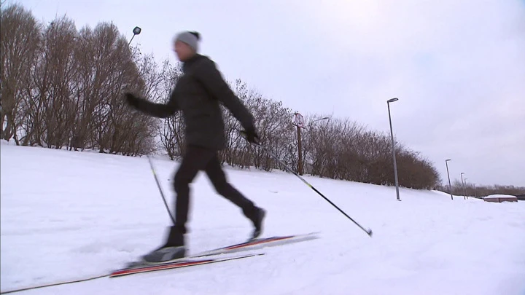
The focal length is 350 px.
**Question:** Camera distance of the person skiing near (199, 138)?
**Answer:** 8.6 ft.

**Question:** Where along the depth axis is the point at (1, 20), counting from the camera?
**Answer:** 5.2 ft.

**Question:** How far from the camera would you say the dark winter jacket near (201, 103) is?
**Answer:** 8.4 ft.

